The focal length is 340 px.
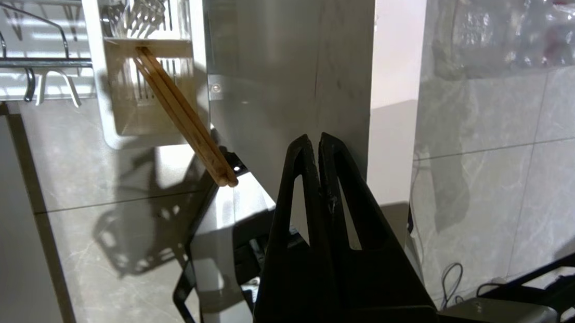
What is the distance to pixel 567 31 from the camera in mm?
972

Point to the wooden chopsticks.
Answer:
[186,121]

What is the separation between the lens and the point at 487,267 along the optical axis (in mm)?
1347

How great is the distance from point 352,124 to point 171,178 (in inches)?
30.63

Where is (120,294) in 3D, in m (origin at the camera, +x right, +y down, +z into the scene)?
(-0.432, 0.345, 0.868)

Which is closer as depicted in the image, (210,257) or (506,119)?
(210,257)

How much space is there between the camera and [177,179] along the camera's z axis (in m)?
0.845

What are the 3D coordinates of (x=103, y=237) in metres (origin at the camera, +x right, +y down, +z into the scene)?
(-0.451, 0.186, 0.821)

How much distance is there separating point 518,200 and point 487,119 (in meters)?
0.408

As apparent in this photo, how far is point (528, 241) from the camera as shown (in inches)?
54.37

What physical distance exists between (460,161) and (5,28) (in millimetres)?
1196

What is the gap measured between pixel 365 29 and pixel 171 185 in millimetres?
800

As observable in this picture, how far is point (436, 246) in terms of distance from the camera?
1.208 m

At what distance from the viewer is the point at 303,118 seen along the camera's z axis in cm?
17.3

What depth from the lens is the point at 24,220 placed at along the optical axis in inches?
25.17

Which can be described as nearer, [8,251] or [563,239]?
[8,251]

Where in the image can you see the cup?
(114, 103)

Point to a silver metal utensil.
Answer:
[147,9]

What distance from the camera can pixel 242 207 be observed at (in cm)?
65.7

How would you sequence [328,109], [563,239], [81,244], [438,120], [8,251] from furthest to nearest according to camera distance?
1. [563,239]
2. [438,120]
3. [81,244]
4. [8,251]
5. [328,109]
